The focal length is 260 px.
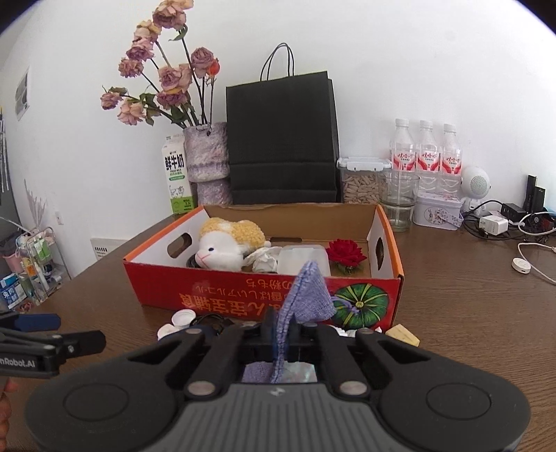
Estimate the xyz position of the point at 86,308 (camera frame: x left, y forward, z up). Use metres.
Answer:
(0.305, 0.320, -0.092)

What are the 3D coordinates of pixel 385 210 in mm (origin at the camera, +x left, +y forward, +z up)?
(-211, 477, 81)

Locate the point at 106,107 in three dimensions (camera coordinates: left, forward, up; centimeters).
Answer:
(48.8, 52.5, 40.6)

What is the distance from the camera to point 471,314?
24.3 centimetres

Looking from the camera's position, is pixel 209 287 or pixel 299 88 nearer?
pixel 209 287

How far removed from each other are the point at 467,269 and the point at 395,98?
0.43m

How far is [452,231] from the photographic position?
1.498 ft

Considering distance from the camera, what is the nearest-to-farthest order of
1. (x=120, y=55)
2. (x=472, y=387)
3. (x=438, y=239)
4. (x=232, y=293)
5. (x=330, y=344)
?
(x=472, y=387) < (x=330, y=344) < (x=232, y=293) < (x=438, y=239) < (x=120, y=55)

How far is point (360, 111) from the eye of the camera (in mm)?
544

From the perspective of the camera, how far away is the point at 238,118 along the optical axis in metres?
0.54

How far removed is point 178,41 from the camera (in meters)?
0.57

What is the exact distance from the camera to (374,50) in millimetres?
458

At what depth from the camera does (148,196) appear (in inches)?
34.08

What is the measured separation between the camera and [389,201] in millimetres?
472

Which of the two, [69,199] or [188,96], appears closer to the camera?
[188,96]

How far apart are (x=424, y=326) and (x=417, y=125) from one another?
0.49 m

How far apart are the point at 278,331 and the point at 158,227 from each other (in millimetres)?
622

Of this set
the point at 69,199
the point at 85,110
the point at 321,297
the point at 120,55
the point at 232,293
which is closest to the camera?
the point at 321,297

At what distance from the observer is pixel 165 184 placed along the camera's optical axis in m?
0.81

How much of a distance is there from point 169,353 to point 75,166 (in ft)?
4.55

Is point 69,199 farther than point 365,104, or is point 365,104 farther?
point 69,199

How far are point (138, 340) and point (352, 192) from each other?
19.31 inches

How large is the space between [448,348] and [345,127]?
21.58 inches
